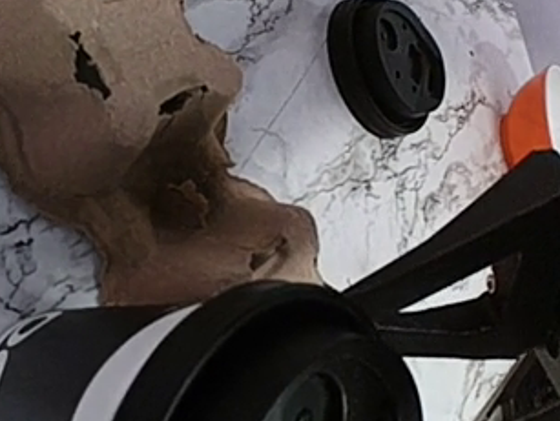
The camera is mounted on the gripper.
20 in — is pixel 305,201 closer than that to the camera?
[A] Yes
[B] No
[A]
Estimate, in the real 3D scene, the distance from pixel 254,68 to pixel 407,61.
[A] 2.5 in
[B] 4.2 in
[B]
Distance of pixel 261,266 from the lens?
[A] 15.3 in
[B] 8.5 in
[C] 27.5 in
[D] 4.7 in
[B]
